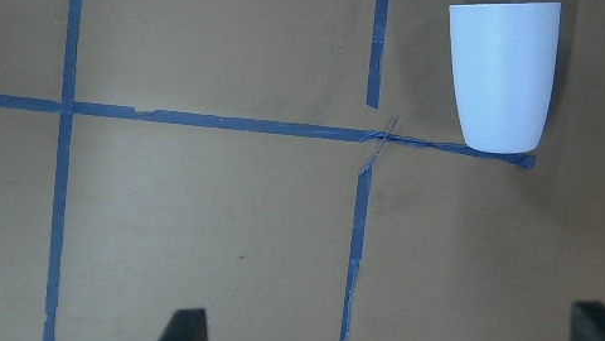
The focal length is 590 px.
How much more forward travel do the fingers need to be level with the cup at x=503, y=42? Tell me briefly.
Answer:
Approximately 9.8 in.
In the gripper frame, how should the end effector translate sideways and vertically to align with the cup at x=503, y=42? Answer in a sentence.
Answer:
Go 3.8 in right and 3.0 in up.
